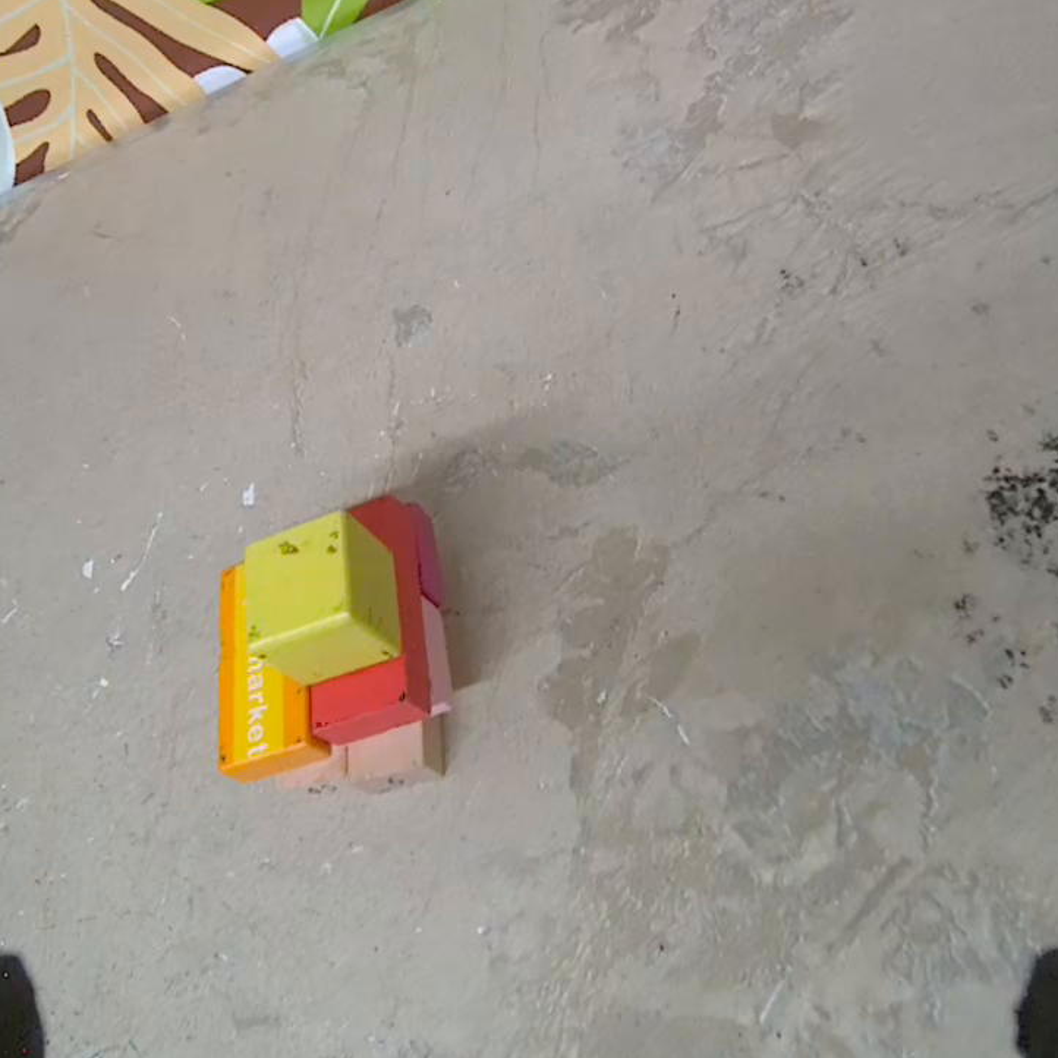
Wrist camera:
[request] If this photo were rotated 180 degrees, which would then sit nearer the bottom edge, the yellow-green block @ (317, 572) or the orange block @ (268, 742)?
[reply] The yellow-green block.
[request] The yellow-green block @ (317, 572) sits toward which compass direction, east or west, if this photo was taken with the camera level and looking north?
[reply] West.
